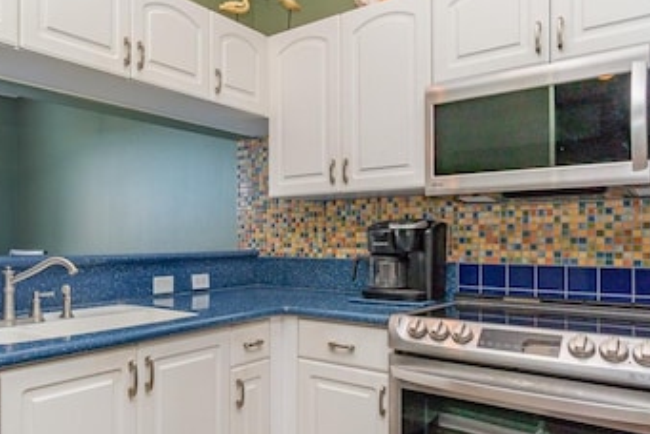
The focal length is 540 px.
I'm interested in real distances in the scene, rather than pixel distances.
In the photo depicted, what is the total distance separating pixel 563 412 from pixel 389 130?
3.87 feet

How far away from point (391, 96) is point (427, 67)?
17cm

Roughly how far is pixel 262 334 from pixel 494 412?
32.0 inches

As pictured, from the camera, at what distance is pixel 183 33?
7.09ft

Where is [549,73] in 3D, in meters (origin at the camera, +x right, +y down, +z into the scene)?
(0.70, -0.46, 1.97)

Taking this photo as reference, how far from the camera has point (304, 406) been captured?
6.86 ft

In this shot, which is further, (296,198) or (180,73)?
(296,198)

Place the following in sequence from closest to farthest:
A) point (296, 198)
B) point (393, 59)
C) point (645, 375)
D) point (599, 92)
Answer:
point (645, 375), point (599, 92), point (393, 59), point (296, 198)

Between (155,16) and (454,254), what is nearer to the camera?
(155,16)

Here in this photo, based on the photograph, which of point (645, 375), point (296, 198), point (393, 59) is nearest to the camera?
point (645, 375)

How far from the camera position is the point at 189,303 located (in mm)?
2198

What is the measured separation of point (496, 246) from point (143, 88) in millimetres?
1560

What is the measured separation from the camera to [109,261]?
84.1 inches

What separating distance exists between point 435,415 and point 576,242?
2.96ft

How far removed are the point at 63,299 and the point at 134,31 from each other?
40.8 inches

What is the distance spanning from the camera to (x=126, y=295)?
2208mm

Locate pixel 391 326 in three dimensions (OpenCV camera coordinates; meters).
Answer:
(0.20, 0.37, 1.88)

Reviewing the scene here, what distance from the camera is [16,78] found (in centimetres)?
187

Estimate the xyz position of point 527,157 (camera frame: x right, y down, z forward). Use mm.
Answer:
(648, -196, 2014)

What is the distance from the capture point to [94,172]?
2.70 m

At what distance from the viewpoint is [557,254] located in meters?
2.30

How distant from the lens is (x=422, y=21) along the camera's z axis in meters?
2.25
